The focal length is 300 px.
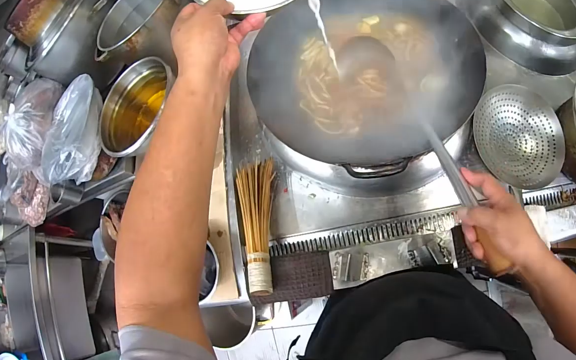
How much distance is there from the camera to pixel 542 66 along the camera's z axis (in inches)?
22.19

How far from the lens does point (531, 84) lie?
590mm

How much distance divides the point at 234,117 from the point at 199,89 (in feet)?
1.672

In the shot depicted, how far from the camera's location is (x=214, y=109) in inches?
11.66

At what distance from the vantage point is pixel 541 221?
431mm

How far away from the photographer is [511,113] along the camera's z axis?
533mm

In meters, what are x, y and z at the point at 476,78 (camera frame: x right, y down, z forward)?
(0.326, -0.195, 0.446)

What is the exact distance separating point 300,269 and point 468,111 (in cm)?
44.5

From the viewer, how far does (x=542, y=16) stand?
0.532 metres

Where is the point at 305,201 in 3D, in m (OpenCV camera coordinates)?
(0.040, 0.050, 0.695)

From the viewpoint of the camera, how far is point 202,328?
27.1 centimetres

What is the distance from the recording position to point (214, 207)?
702 mm

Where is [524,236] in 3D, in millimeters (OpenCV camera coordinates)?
(255, 57, 251)

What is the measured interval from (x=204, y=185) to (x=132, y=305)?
13.4cm

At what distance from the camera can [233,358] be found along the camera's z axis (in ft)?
4.508

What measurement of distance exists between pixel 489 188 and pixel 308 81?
0.417 metres
